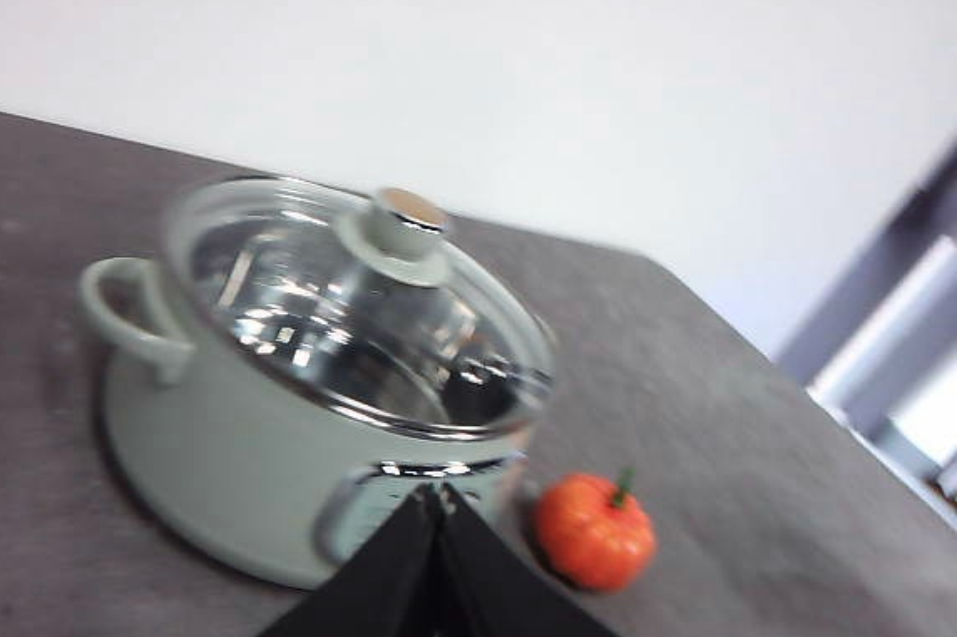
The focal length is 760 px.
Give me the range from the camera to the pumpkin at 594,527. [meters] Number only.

0.515

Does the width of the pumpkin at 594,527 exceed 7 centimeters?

yes

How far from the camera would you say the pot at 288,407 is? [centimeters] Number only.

34.5

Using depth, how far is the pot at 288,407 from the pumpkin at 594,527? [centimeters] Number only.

26.1

